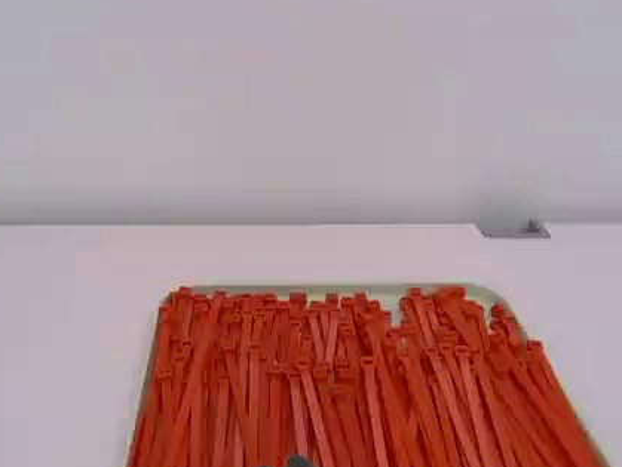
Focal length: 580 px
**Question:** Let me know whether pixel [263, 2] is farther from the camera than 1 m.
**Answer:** no

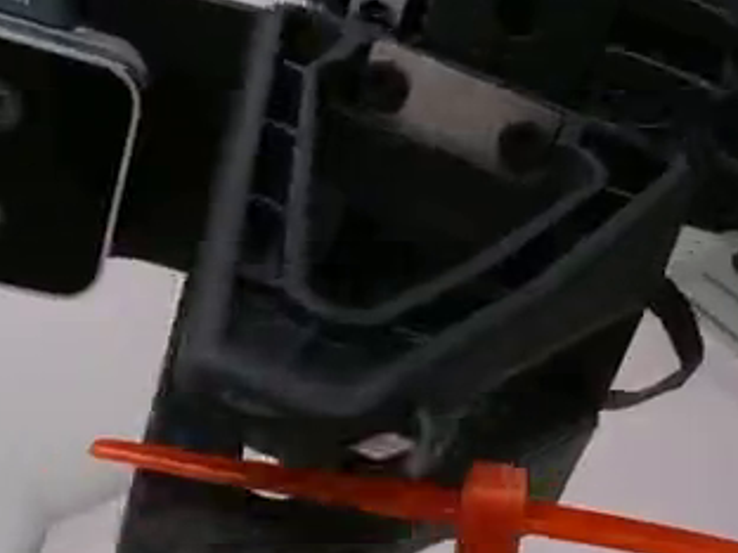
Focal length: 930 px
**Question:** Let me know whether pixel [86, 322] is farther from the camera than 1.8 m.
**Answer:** no

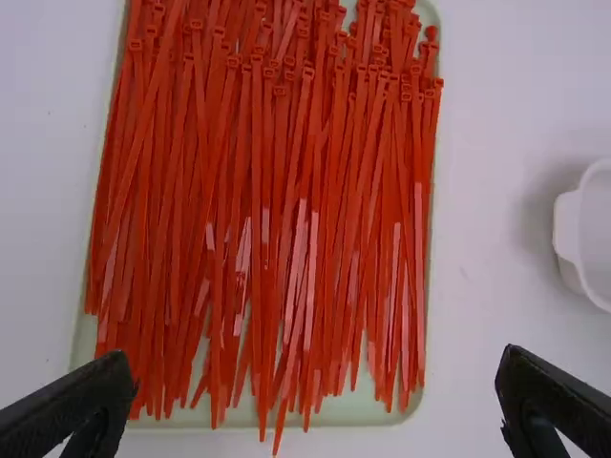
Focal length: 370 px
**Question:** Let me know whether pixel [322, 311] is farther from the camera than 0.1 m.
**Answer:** yes

